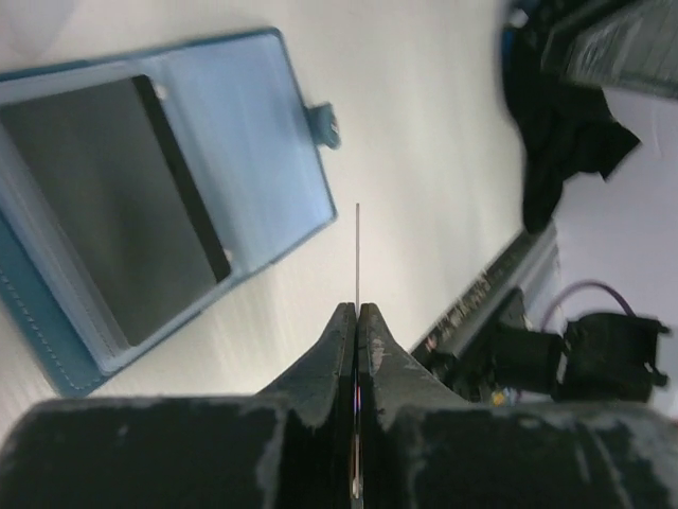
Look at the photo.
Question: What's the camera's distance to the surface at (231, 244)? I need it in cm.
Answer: around 21.2 cm

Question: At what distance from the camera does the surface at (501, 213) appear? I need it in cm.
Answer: around 50.5 cm

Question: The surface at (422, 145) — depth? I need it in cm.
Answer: around 35.9 cm

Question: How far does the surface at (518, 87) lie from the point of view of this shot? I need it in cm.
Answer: around 47.7 cm

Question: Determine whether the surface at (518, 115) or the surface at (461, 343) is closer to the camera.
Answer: the surface at (461, 343)

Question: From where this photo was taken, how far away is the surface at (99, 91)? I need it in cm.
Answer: around 16.8 cm

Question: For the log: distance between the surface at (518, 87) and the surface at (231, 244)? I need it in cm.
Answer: around 39.8 cm

